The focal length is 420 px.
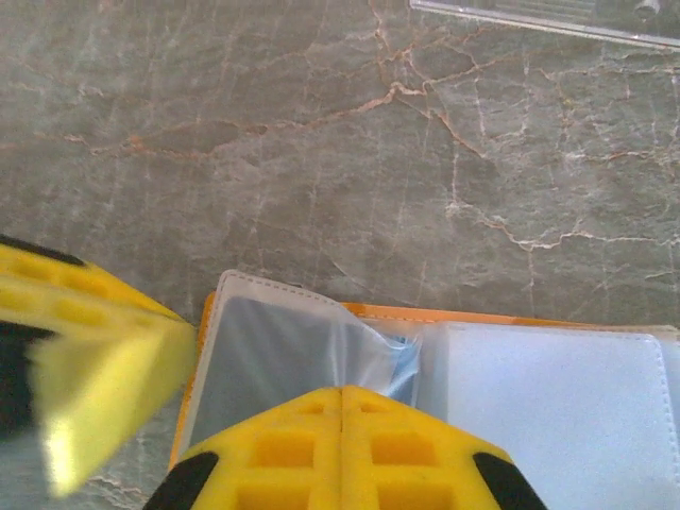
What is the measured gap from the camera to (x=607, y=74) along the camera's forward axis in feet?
0.434

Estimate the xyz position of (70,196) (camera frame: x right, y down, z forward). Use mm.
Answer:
(-131, -27, 198)

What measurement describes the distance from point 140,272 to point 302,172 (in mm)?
79

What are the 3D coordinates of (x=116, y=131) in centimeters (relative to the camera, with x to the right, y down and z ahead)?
(-11.1, -5.9, 20.0)

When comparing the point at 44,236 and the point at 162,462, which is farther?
the point at 44,236

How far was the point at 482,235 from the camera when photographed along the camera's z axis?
0.429 feet

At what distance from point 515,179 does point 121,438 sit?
0.423 ft

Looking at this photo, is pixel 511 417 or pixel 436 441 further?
pixel 511 417

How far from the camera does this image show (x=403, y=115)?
0.152m

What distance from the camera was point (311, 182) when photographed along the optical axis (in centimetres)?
15.6

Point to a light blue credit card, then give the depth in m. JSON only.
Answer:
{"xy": [409, 364], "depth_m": 0.122}

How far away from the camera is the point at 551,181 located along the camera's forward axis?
0.421 ft

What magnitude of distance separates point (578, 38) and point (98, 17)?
0.246 m

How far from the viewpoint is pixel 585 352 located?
10.2 cm

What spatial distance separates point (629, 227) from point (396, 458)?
3.77 inches

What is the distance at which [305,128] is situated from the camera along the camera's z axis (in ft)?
0.540

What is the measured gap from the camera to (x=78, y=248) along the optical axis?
0.610 feet

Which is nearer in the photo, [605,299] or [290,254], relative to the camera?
[605,299]
